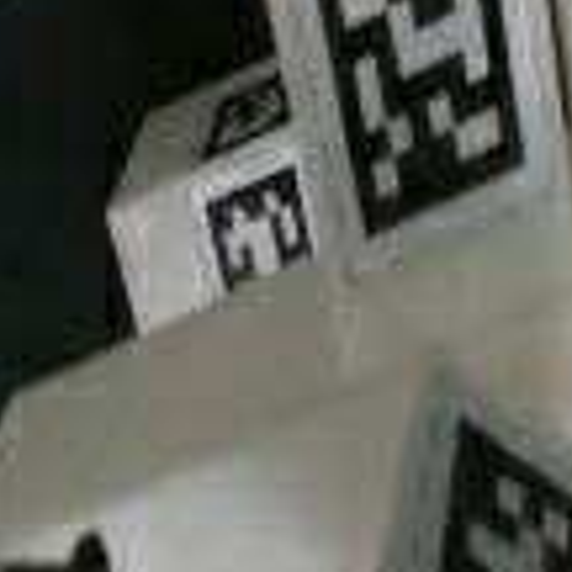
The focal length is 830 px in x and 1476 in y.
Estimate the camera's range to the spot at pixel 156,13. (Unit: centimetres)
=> About 20.6 centimetres
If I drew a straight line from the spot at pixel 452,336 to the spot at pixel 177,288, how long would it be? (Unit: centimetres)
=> About 8.6 centimetres
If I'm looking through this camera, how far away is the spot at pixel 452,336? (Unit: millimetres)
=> About 111 millimetres
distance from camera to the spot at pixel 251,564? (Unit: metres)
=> About 0.122 metres
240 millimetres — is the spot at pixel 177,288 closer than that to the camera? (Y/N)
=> Y
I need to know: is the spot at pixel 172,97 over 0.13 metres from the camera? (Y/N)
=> Y
